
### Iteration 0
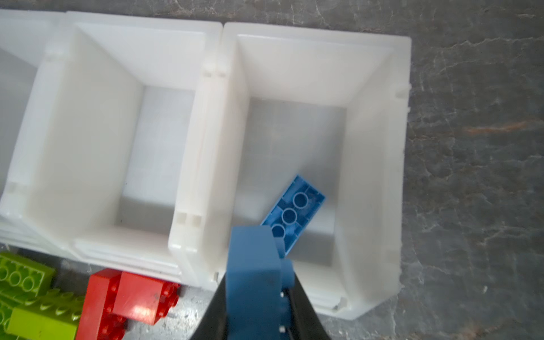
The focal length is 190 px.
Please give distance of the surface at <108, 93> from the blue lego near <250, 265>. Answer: around 188 mm
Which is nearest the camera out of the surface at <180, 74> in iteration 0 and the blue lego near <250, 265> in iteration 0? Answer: the blue lego near <250, 265> in iteration 0

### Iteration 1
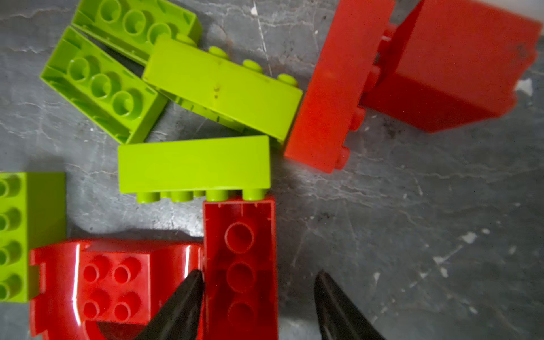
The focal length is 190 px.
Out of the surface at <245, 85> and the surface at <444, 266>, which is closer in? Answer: the surface at <245, 85>
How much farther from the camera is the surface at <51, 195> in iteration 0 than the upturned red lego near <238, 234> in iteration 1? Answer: 49 mm
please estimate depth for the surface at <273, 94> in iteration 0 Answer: around 187 mm

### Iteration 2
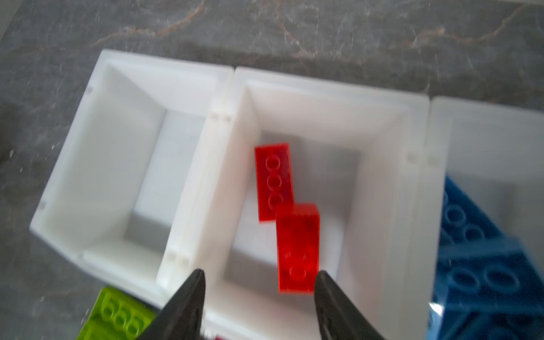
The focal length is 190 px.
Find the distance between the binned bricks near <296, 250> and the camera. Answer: around 137 mm

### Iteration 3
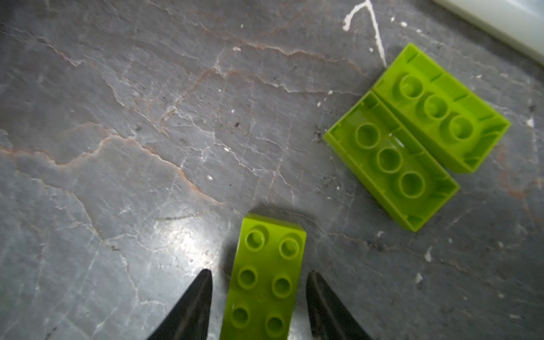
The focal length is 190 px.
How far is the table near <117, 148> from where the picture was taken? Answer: around 117 mm
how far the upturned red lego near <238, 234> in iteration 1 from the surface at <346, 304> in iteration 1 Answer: around 49 mm
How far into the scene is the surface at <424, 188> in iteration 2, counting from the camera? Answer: around 96 mm
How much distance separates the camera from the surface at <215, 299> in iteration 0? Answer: around 74 mm
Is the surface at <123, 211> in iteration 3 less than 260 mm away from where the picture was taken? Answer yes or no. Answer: yes
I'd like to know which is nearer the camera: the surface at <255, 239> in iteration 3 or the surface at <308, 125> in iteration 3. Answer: the surface at <255, 239> in iteration 3
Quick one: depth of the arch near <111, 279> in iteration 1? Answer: around 94 mm
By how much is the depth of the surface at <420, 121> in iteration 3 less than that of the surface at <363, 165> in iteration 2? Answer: 63 mm
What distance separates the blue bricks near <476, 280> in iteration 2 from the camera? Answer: around 116 mm
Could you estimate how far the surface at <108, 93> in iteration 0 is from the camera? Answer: around 169 mm
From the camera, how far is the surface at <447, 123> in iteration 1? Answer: around 82 mm
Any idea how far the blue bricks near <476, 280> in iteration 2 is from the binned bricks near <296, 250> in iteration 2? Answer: around 108 mm
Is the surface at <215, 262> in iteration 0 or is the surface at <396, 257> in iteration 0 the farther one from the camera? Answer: the surface at <215, 262> in iteration 0
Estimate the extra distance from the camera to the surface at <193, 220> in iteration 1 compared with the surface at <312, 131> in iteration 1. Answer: around 37 mm
